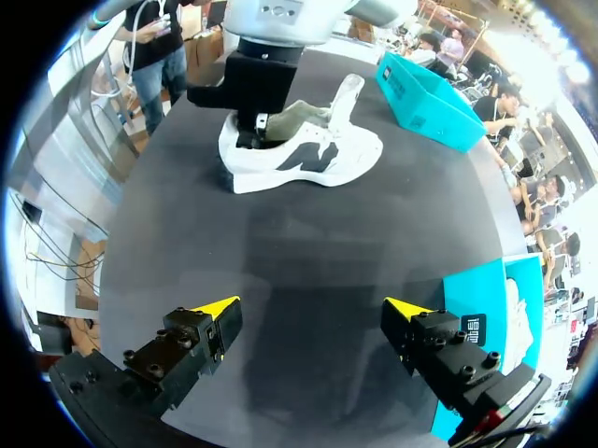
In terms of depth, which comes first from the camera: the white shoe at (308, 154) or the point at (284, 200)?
The white shoe at (308, 154)
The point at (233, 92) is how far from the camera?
14.3 cm
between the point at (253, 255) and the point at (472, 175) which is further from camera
The point at (472, 175)
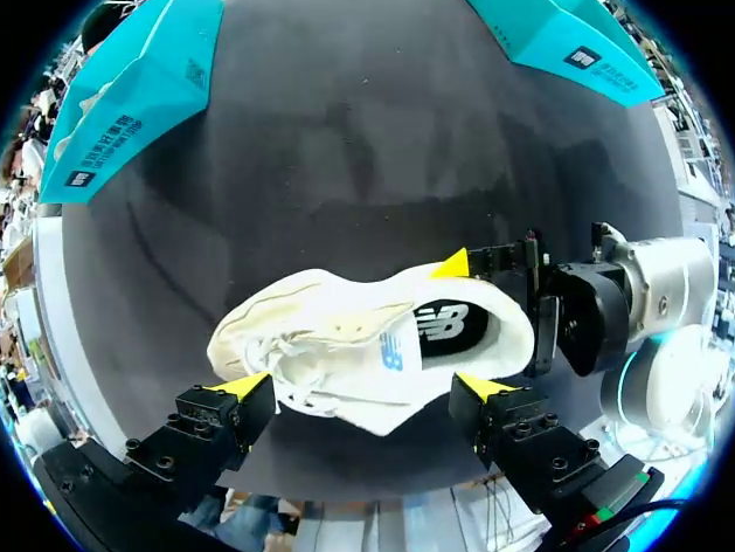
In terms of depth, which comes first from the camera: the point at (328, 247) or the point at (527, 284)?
The point at (527, 284)
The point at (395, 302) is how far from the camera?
15.4 cm
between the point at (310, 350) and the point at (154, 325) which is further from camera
The point at (154, 325)
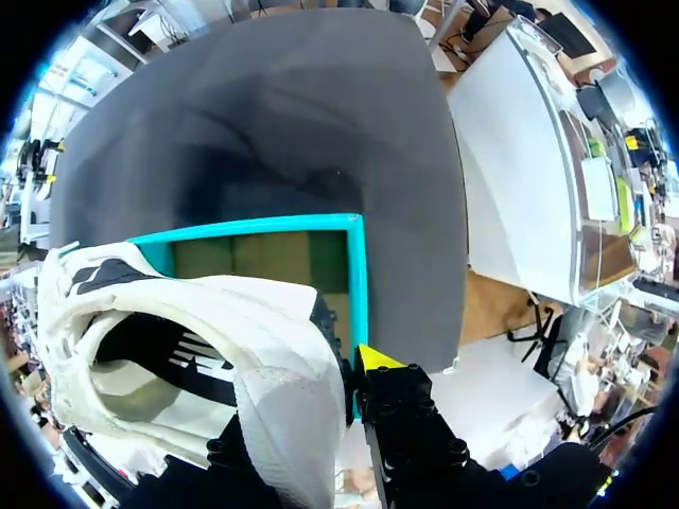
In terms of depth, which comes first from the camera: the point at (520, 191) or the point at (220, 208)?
The point at (220, 208)
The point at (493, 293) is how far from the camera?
120.2 cm
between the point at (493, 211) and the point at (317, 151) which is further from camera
The point at (493, 211)
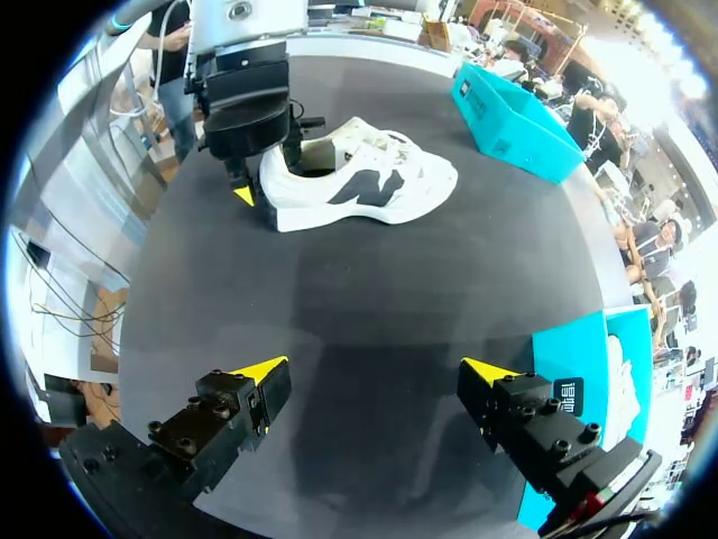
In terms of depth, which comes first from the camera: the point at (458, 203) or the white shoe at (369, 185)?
The white shoe at (369, 185)
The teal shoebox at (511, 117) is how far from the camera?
34.8 cm
